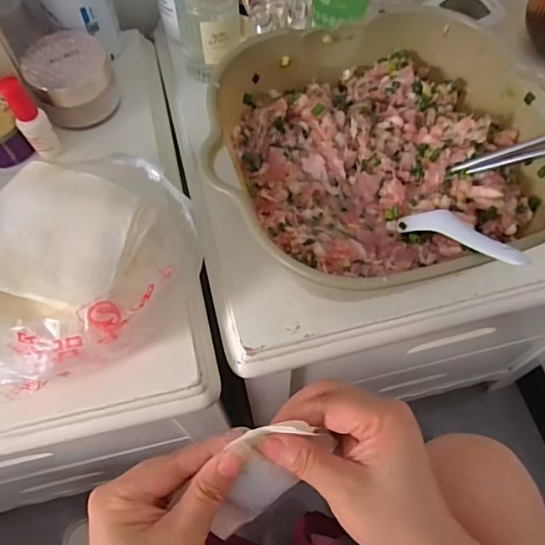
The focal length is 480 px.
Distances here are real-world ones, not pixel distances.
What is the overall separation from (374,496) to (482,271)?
0.648ft

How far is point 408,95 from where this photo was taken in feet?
1.291

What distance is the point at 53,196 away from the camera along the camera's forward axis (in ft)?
1.081

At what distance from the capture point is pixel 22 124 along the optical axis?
0.400 metres

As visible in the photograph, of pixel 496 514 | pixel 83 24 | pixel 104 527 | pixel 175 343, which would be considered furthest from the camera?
pixel 83 24

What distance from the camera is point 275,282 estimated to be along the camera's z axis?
1.170 feet

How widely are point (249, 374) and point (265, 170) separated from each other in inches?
5.89

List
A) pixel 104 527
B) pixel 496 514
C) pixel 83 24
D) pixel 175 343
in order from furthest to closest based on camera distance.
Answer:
pixel 83 24
pixel 175 343
pixel 496 514
pixel 104 527

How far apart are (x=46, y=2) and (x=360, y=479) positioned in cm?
44.4

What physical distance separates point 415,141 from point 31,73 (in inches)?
12.37

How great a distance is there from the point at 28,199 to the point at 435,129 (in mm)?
286

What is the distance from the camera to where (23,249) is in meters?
0.311

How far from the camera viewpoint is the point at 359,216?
0.343 metres

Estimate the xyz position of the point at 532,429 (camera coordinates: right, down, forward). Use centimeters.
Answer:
(43.4, 26.4, 77.4)

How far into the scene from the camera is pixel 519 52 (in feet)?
1.655

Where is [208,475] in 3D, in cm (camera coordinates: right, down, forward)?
(-3.4, 10.8, 24.4)

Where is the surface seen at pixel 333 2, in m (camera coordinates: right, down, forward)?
(0.054, -0.230, 0.449)

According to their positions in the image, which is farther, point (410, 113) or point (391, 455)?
point (410, 113)

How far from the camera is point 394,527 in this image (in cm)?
23.1

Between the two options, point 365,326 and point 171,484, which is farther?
point 365,326

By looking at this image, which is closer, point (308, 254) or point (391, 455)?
point (391, 455)

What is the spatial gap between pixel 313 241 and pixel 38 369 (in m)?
0.192

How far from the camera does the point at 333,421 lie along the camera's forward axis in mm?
257
